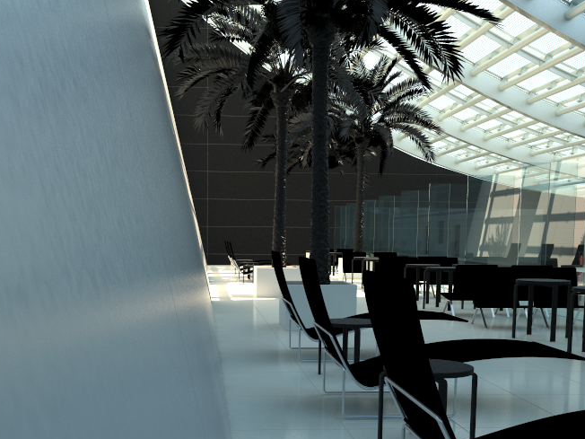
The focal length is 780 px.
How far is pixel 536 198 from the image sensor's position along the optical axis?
14.2 m

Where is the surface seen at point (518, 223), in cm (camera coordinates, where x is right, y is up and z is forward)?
(438, -12, 1555)

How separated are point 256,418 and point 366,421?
79 cm

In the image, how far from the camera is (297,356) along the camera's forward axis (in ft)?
27.8

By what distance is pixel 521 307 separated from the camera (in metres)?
11.6

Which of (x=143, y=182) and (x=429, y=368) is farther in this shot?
(x=429, y=368)

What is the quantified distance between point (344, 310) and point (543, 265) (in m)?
4.09

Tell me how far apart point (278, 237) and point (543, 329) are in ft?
23.5

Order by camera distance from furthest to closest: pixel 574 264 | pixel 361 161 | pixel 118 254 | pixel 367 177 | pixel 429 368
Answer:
1. pixel 367 177
2. pixel 361 161
3. pixel 574 264
4. pixel 429 368
5. pixel 118 254

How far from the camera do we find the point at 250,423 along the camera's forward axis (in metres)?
5.36

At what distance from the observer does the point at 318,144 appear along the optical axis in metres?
11.5

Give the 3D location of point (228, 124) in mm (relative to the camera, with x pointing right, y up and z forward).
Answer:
(-2904, 4205, 36046)

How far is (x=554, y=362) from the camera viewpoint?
330 inches

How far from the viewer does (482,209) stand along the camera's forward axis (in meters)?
17.1

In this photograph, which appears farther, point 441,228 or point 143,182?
point 441,228

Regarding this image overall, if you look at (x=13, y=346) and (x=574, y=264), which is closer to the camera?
(x=13, y=346)

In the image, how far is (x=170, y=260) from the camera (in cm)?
229

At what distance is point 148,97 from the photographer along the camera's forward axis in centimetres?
382

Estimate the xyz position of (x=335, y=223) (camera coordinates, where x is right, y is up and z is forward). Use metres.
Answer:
(1.82, -0.19, 33.98)

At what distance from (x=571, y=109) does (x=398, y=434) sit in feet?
66.4

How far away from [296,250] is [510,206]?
20.8m

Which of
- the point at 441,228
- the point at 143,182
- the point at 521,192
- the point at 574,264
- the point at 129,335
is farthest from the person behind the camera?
the point at 441,228

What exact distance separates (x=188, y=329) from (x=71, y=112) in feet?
5.57
